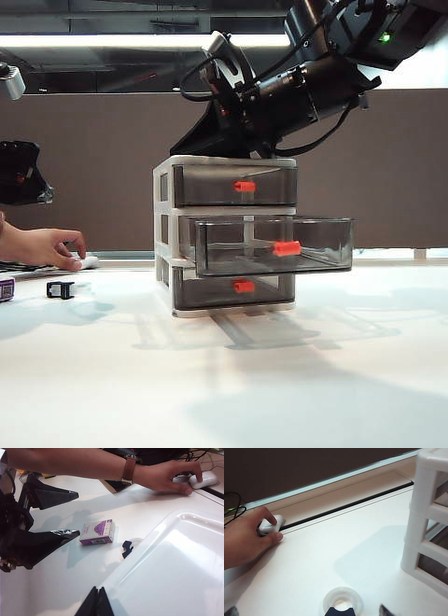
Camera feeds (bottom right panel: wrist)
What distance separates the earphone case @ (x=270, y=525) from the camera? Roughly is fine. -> I'd say 36 centimeters.
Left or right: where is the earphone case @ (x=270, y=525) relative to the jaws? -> Left for the earphone case @ (x=270, y=525).
